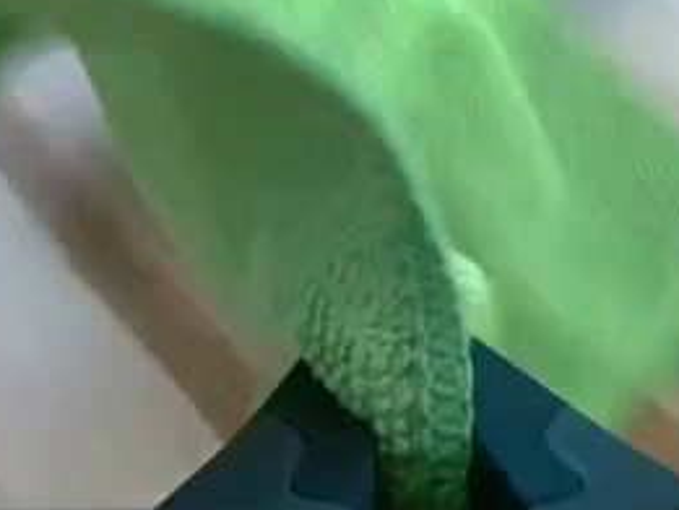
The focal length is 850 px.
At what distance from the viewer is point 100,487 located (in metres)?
0.212

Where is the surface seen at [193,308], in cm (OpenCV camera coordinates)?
(-4.0, 1.4, 23.3)

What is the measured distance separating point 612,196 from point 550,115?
0.090 ft

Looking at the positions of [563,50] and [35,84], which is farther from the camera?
[35,84]

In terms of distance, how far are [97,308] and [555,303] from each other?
0.123m

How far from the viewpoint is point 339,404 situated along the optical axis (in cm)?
7.7

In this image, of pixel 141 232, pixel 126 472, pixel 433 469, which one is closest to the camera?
pixel 433 469

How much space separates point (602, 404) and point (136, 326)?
12.4cm

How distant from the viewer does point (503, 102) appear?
0.208 m

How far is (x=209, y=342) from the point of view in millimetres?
229

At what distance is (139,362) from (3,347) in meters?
0.038

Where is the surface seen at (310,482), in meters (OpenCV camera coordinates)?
(-0.002, 0.017, 0.063)

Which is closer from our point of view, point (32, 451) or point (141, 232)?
point (32, 451)

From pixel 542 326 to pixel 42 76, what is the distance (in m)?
0.174

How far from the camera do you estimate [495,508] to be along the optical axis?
6.6 centimetres

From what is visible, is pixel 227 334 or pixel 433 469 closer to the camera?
pixel 433 469

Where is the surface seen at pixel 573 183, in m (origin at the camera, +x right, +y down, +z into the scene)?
(0.062, -0.019, 0.225)

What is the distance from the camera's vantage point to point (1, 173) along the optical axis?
0.825 feet

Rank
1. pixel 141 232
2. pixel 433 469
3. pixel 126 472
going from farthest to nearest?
pixel 141 232, pixel 126 472, pixel 433 469

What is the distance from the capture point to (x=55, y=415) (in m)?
0.220

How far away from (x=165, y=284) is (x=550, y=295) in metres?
0.104

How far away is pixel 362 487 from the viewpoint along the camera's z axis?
0.207 feet

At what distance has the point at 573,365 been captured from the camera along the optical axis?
0.717ft
